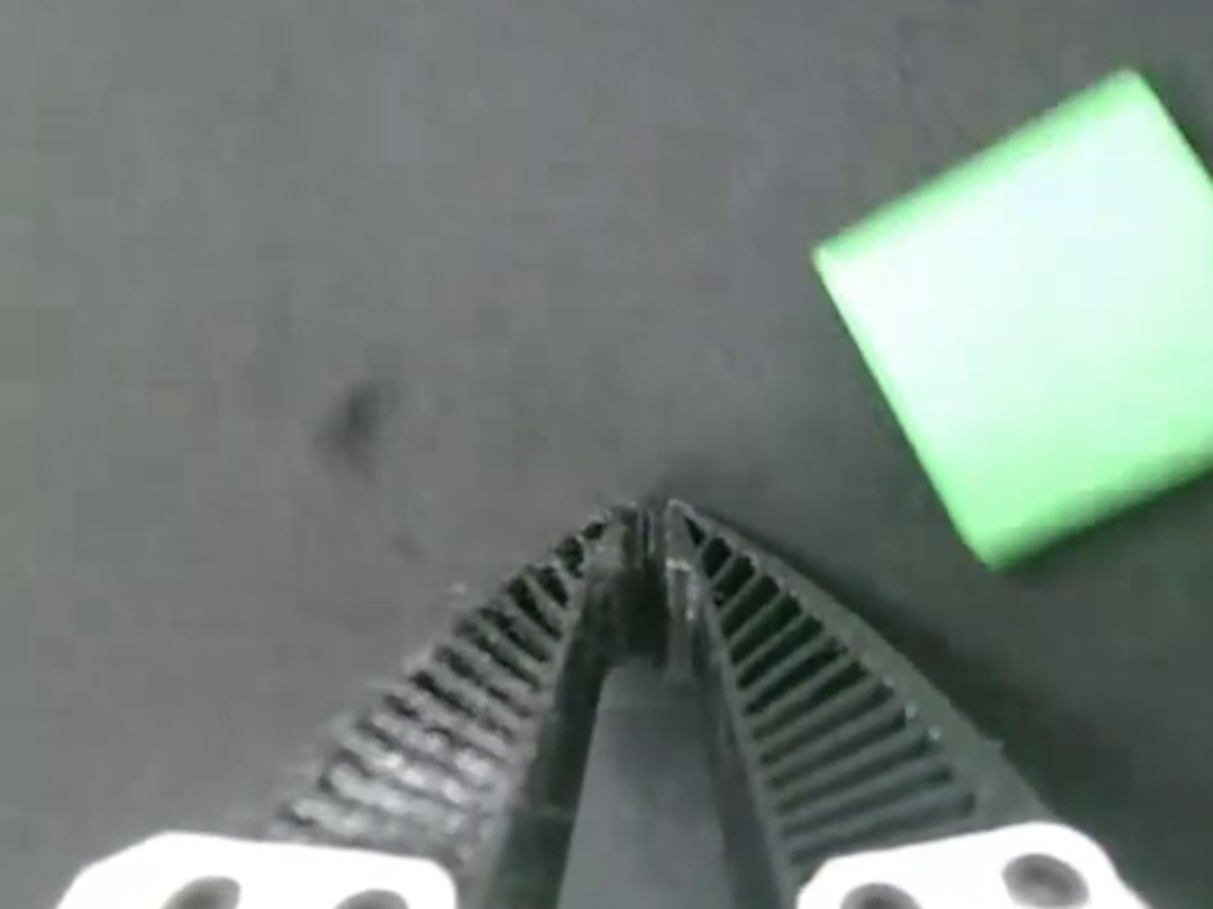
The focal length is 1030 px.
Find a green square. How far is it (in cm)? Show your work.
Position in the image: (1072, 315)
Edges: (982, 151), (1168, 485)
Span in pixels = √((1168 - 982)² + (485 - 151)²) = 382 px
Physical span ≈ 4.4 cm
Distance from the camera = focal length · physical span / span in pixels = 1030 · 4.4 / 382 = 11.9 cm
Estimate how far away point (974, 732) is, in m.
0.092
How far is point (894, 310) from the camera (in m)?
0.124
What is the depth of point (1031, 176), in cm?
11.9
